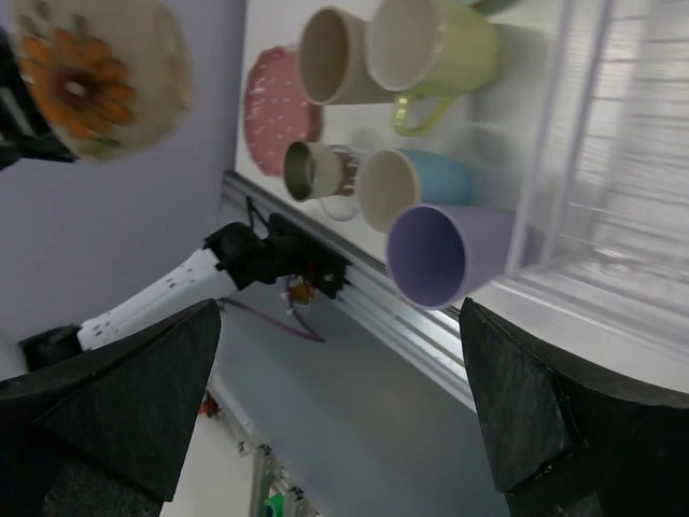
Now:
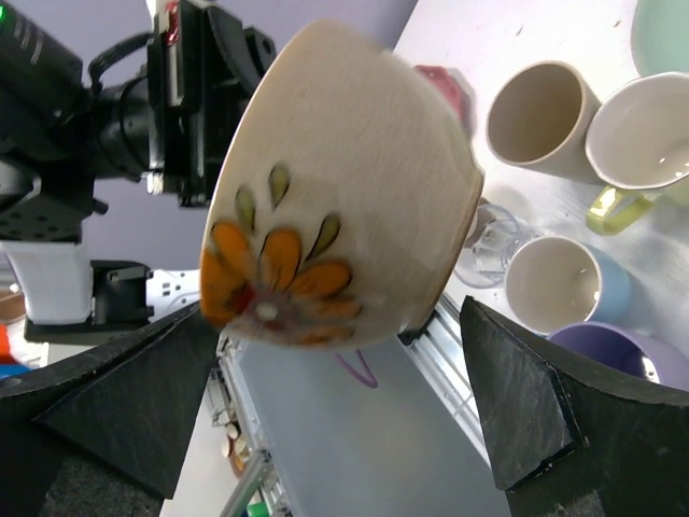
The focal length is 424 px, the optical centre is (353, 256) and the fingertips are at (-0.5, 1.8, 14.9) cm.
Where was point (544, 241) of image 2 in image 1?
[372, 158]
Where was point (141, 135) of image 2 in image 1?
out of view
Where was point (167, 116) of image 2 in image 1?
out of view
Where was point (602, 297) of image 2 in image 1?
[425, 185]
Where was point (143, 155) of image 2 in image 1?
out of view
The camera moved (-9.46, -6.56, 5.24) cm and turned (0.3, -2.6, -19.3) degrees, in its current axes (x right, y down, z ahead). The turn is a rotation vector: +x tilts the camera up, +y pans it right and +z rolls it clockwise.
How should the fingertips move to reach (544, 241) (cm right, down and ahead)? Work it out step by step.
In image 1: (372, 158)
Lens distortion: small
With the camera's turn undone = (372, 158) rotated by (-0.3, 2.6, 19.3) degrees = (422, 175)
Shift in x = 422 − 544 = -122 px
Pixels from centre = 422 − 353 = 69 px
Depth = (focal length × move right − pixels from centre × move ahead) / shift = (424 × (-9.46) − 69 × 5.24) / (-122) = (-4011.04 − 361.56) / (-122) = -4372.6 / (-122) = 35.8 cm
Right of the camera = (x − centre x) × depth / focal length = (544 − 353) × 35.8 / 424 = 16.1 cm
Down from the camera = (y − centre y) × depth / focal length = (241 − 256) × 35.8 / 424 = -1.3 cm
From the fingertips = (right, down, depth) − fingertips = (16.1, -1.3, 35.8) − (-0.5, 1.8, 14.9) = (16.6, -3.1, 20.9) cm
Between the fingers? no
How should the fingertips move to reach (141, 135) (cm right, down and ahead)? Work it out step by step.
In image 1: out of view, so can't triangulate
Depth by eye ≈ 23.0 cm
Right of the camera = (x − centre x) × depth / focal length = (141 − 353) × 23.0 / 424 = -11.5 cm
Down from the camera = (y − centre y) × depth / focal length = (135 − 256) × 23.0 / 424 = -6.6 cm
From the fingertips = (right, down, depth) − fingertips = (-11.5, -6.6, 23.0) − (-0.5, 1.8, 14.9) = (-11.0, -8.4, 8.1) cm
Between the fingers? no
